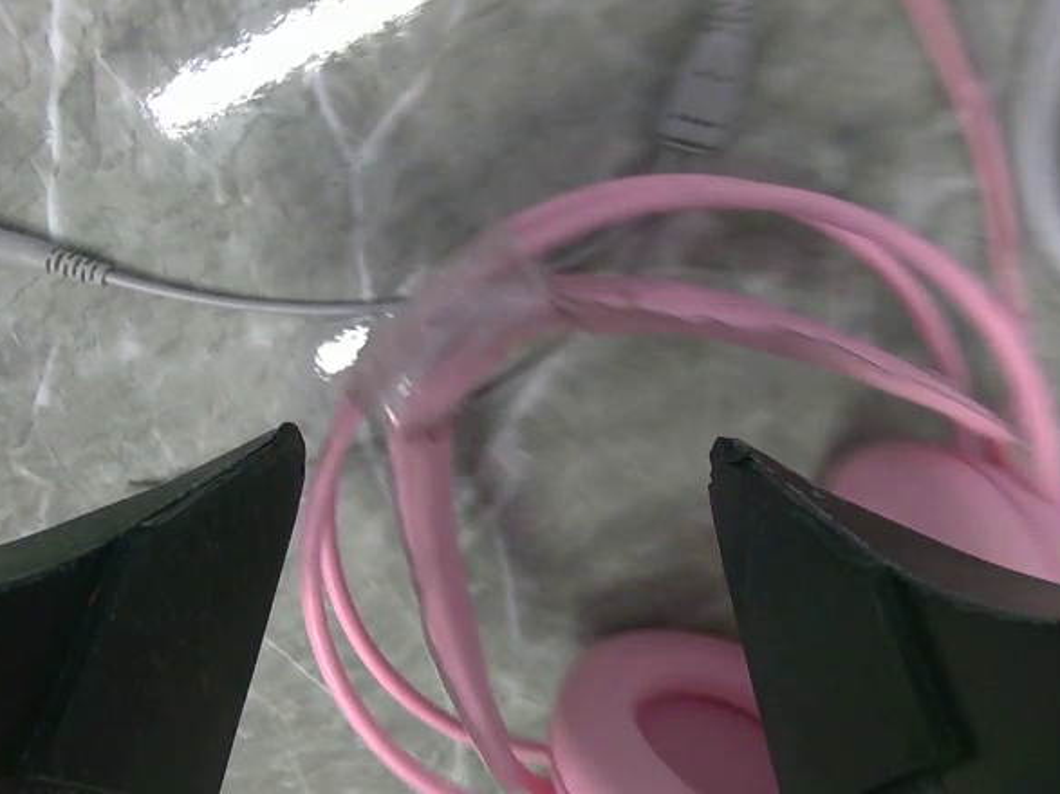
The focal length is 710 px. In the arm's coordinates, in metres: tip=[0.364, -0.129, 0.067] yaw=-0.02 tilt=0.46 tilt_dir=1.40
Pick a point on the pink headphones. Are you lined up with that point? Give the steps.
Pink headphones: pixel (634, 731)
Spot straight below the gripper: (500, 345)
Gap right in the picture ~ 0.036 m
Gap up in the picture ~ -0.103 m
Picture right, in the arm's axes = (cos(yaw), sin(yaw)) = (cos(-0.02), sin(-0.02)) = (1.000, -0.020)
Picture up, in the arm's axes = (-sin(yaw), cos(yaw)) = (0.020, 1.000)
Move = gap right * picture right + gap up * picture up = 0.036 * (1.000, -0.020) + (-0.103) * (0.020, 1.000) = (0.034, -0.104) m
New position = tip + move = (0.364, -0.129) + (0.034, -0.104) = (0.398, -0.233) m
Length of the move = sqrt(0.034**2 + (-0.104)**2) = 0.109 m
Lined up (within 0.02 m)? 0.109 >= 0.02, so no
